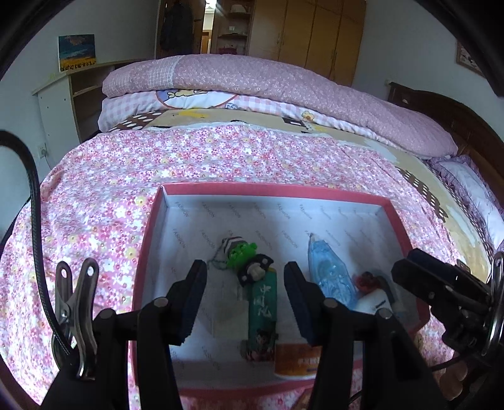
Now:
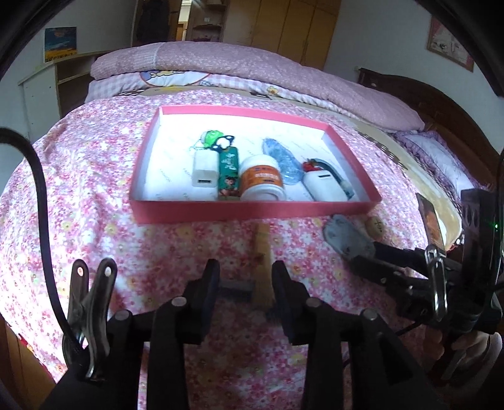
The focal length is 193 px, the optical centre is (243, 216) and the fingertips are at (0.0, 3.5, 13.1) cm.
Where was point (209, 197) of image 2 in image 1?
[235, 355]
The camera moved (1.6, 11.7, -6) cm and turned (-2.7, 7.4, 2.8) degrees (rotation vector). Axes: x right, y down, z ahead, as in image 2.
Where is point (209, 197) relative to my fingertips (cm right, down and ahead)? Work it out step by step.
Same point in image 1: (235, 355)
Lens distortion: too large to triangulate
Depth by eye ≈ 18.3 cm
Right of the camera = (x − centre x) × depth ÷ focal length = (209 − 243) × 18.3 ÷ 193 = -3.2 cm
Down from the camera = (y − centre y) × depth ÷ focal length = (197 − 216) × 18.3 ÷ 193 = -1.8 cm
Offset = (right, down, depth) − fingertips = (-3.2, -1.8, 18.3) − (0.0, 3.5, 13.1) = (-3.2, -5.3, 5.2) cm
Would the fingertips close on that exact spot? no
